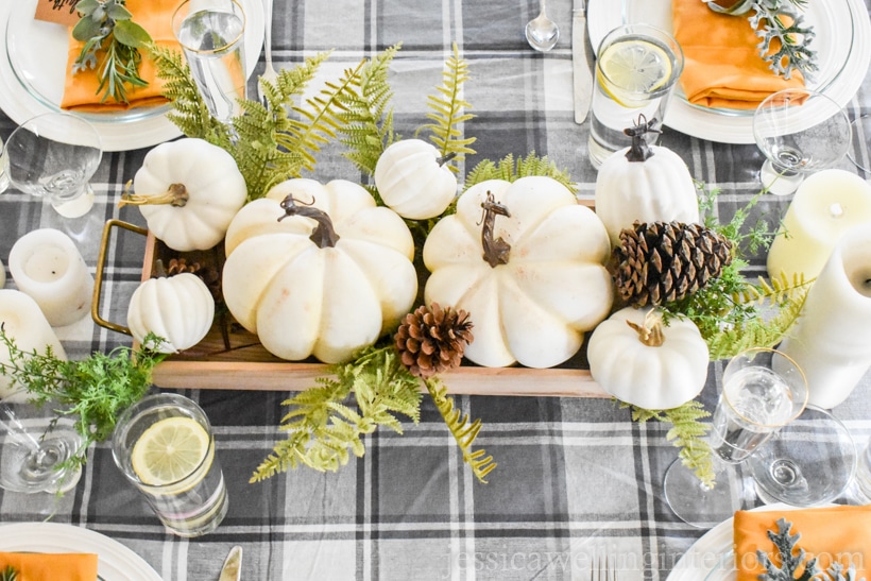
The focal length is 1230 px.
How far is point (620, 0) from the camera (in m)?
1.248
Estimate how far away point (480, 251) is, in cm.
101.1
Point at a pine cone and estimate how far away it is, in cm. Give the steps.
Location: (667, 261)
Edge pixels: (612, 274), (731, 245)
Apparent span = √((731 - 612)² + (274 - 245)²) = 122 px
Actual span ≈ 9.8 cm
Distance = focal length · actual span / apparent span = 1230 · 9.8 / 122 = 98.8 cm
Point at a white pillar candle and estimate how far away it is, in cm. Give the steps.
Location: (52, 275)
Edge pixels: (27, 234), (80, 318)
Apparent span = √((80 - 27)² + (318 - 234)²) = 99 px
Actual span ≈ 9.0 cm
Distance = focal length · actual span / apparent span = 1230 · 9.0 / 99 = 111.8 cm
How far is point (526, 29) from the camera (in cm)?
126.8
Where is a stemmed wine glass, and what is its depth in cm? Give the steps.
Location: (737, 432)
Edge pixels: (686, 522), (784, 356)
Apparent span = √((784 - 686)² + (522 - 356)²) = 193 px
Actual span ≈ 16.4 cm
Distance = focal length · actual span / apparent span = 1230 · 16.4 / 193 = 104.5 cm
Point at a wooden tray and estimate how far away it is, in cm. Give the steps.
Location: (301, 377)
Edge pixels: (92, 313), (607, 394)
Apparent span = √((607 - 92)² + (394 - 313)²) = 521 px
Actual span ≈ 44.6 cm
Distance = focal length · actual span / apparent span = 1230 · 44.6 / 521 = 105.3 cm
